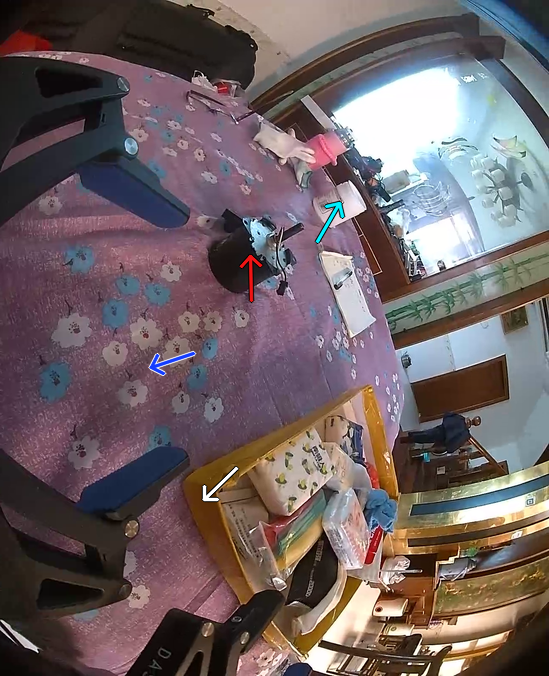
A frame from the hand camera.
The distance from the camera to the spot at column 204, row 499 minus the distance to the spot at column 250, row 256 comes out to -0.084 m.
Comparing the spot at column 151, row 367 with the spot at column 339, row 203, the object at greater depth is the spot at column 339, row 203.
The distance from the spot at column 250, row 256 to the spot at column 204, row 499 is 0.192 m.
